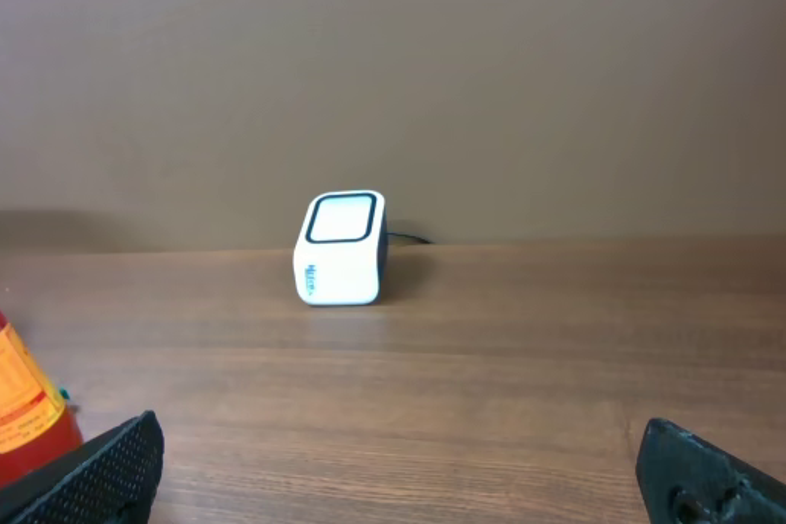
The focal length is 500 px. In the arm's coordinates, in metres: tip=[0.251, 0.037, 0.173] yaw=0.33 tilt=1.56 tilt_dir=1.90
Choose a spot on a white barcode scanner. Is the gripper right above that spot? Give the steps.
White barcode scanner: pixel (341, 241)
Going straight down, the gripper lands: below the image
Error right in the image ≈ -0.077 m
Error up in the image ≈ 0.404 m
Image right, in the arm's axes = (cos(yaw), sin(yaw)) = (cos(0.33), sin(0.33)) = (0.946, 0.324)
Image up, in the arm's axes = (-sin(yaw), cos(yaw)) = (-0.324, 0.946)
Move = error right * image right + error up * image up = -0.077 * (0.946, 0.324) + 0.404 * (-0.324, 0.946) = (-0.204, 0.357) m
New position = tip + move = (0.251, 0.037) + (-0.204, 0.357) = (0.047, 0.394) m
Distance to move = sqrt((-0.204)^2 + 0.357^2) = 0.411 m
Lined up (within 0.02 m)? 0.411 >= 0.02, so no
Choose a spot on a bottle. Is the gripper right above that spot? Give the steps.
Bottle: pixel (6, 415)
Going straight down, the gripper lands: below the image
Error right in the image ≈ -0.255 m
Error up in the image ≈ 0.158 m
Image right, in the arm's axes = (cos(yaw), sin(yaw)) = (cos(0.33), sin(0.33)) = (0.946, 0.324)
Image up, in the arm's axes = (-sin(yaw), cos(yaw)) = (-0.324, 0.946)
Move = error right * image right + error up * image up = -0.255 * (0.946, 0.324) + 0.158 * (-0.324, 0.946) = (-0.292, 0.067) m
New position = tip + move = (0.251, 0.037) + (-0.292, 0.067) = (-0.041, 0.104) m
Distance to move = sqrt((-0.292)^2 + 0.067^2) = 0.300 m
Lined up (within 0.02 m)? 0.300 >= 0.02, so no
